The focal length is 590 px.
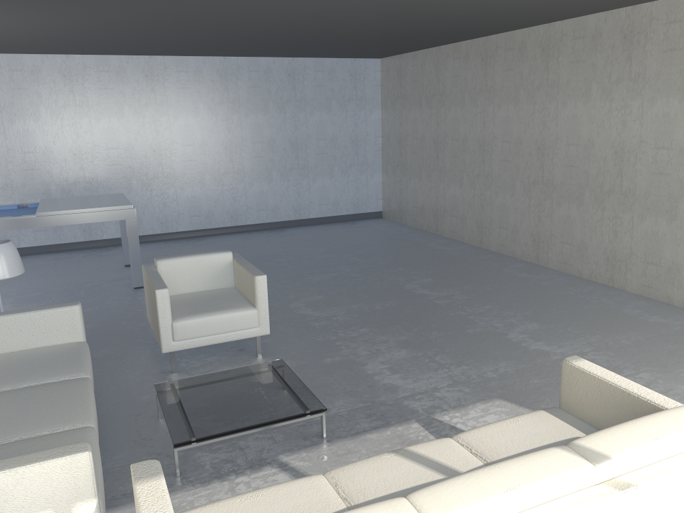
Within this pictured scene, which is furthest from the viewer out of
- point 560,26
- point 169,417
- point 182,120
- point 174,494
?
point 182,120

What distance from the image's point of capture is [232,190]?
8.64 meters

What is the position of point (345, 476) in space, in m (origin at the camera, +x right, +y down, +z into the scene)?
(0.01, 0.80, 2.16)

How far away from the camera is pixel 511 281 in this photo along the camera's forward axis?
5.90 metres

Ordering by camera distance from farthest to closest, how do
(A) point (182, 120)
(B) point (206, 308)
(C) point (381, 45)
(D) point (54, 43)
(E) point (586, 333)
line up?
(A) point (182, 120), (C) point (381, 45), (D) point (54, 43), (E) point (586, 333), (B) point (206, 308)

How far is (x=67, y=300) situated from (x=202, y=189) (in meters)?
3.17

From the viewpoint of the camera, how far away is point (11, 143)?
7.38 m

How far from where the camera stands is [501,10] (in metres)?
5.11

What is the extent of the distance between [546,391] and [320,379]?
4.56ft

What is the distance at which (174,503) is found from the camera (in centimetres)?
262

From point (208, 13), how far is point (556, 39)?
11.1ft

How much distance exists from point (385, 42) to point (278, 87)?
6.80 feet

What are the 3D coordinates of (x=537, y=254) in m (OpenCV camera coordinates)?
(2.15, -0.02, 6.51)

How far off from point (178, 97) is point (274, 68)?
4.75 feet

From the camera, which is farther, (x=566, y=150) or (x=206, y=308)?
(x=566, y=150)

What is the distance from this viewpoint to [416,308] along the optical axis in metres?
5.17

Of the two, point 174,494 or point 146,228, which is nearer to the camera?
point 174,494

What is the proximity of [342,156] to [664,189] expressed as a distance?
5137 millimetres

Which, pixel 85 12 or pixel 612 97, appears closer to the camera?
pixel 85 12

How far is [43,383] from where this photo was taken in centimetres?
303

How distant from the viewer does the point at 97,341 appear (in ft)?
15.1

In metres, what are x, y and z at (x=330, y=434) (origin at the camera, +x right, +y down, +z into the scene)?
(-0.06, 0.95, 3.16)

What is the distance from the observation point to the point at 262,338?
15.0 feet
